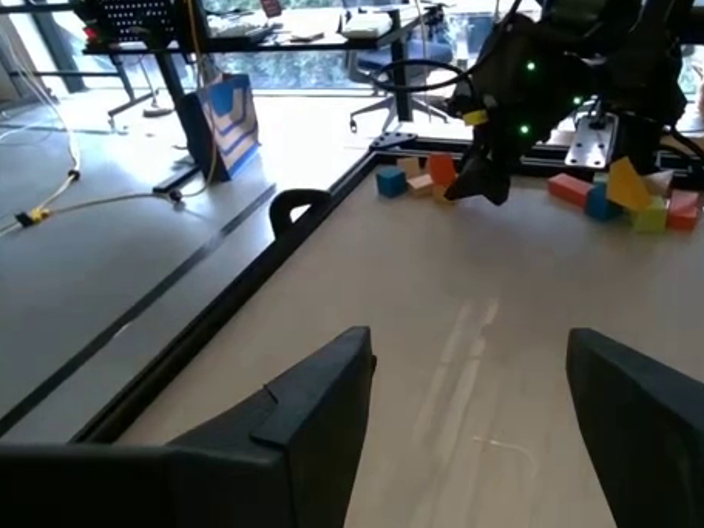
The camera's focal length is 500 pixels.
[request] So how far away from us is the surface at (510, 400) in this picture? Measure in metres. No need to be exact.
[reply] Roughly 0.4 m
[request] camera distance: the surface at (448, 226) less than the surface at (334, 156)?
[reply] Yes
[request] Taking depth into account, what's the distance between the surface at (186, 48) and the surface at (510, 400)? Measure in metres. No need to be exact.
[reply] Roughly 2.3 m
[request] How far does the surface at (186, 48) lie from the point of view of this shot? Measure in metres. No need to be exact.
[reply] Roughly 2.3 m
